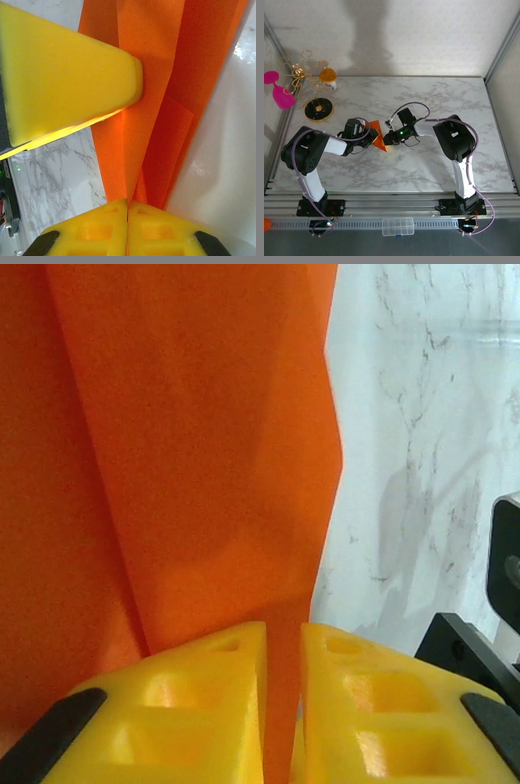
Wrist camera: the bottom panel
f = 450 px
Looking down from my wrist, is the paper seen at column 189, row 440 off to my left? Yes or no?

Yes

